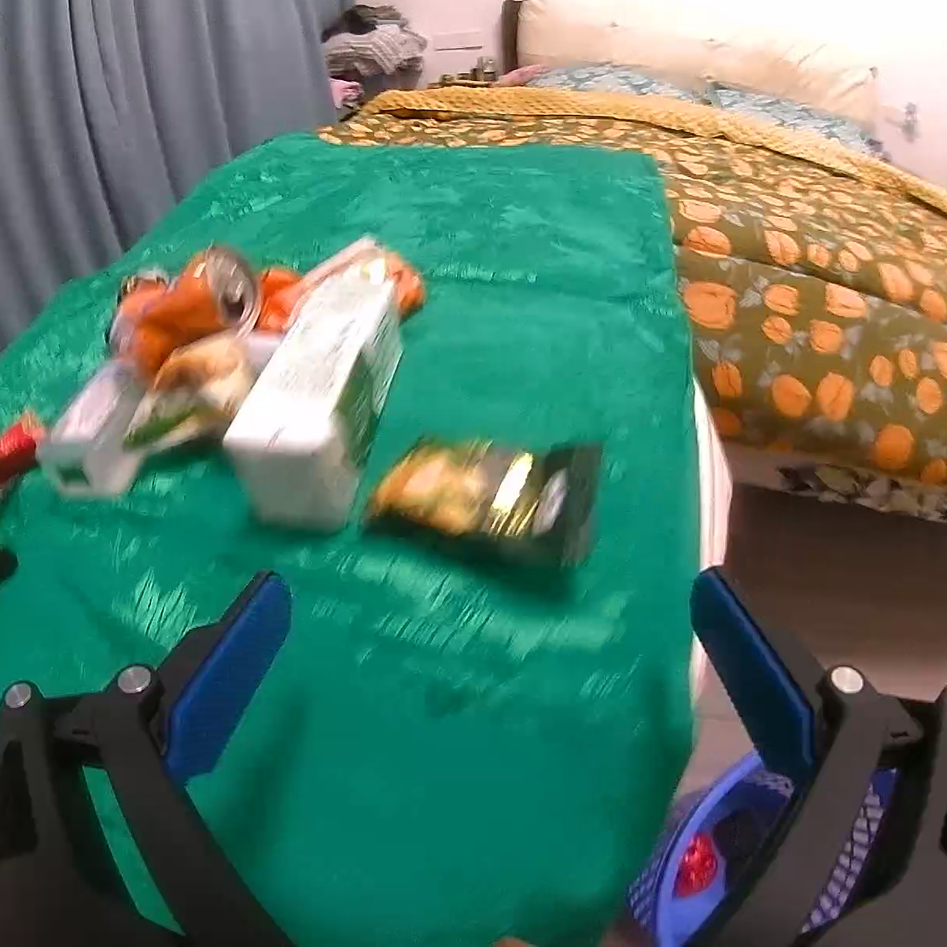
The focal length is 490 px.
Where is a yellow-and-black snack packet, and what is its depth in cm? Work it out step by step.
Pixel: (488, 498)
Edges: (376, 485), (593, 506)
Apparent span = √((593 − 376)² + (506 − 485)²) = 218 px
Physical span ≈ 7.6 cm
Distance from the camera = focal length × physical span / apparent span = 490 × 7.6 / 218 = 17.1 cm
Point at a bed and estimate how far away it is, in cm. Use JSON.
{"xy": [881, 278], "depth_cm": 36.2}
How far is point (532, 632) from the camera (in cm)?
14.4
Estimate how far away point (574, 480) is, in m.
0.16
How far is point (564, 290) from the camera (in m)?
0.30
